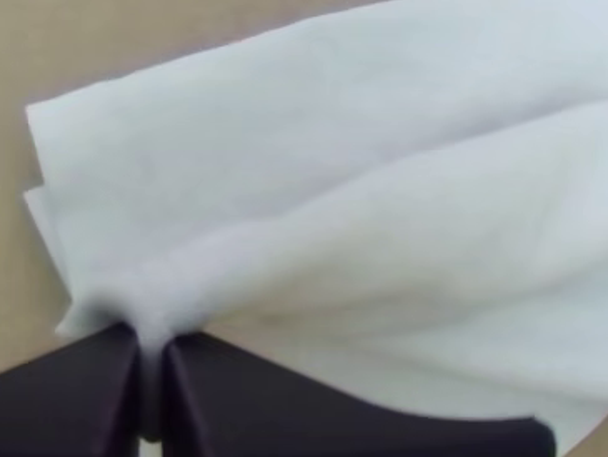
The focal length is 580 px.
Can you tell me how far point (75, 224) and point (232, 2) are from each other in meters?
0.10

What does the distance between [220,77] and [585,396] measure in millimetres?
186

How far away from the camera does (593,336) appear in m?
0.21

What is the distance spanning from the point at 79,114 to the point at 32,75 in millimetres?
35

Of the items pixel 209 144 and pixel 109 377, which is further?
pixel 209 144

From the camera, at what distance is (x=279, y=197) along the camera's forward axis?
16.9 cm

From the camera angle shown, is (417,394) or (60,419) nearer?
(60,419)

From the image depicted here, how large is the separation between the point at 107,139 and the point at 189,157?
2.5cm

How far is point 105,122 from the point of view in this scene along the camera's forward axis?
0.519 feet

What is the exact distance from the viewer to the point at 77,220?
0.502 ft

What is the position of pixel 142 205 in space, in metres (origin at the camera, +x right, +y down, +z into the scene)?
(-0.046, -0.006, 0.159)

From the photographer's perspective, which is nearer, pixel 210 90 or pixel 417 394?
pixel 210 90

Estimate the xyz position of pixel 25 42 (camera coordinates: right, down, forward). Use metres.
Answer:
(-0.094, -0.064, 0.173)

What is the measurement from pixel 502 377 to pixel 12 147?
188 mm

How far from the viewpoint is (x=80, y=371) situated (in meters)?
0.07

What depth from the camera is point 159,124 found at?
163mm

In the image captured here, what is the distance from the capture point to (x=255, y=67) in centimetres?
17.3

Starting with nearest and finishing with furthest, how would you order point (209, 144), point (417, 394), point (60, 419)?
point (60, 419), point (209, 144), point (417, 394)

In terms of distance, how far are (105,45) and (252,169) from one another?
0.07 meters

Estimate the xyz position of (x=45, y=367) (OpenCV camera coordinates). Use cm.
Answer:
(-3.5, 2.0, 7.3)

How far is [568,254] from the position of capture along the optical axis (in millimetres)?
198

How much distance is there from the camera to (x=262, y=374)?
3.08 inches

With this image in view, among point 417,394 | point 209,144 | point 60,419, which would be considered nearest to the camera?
point 60,419
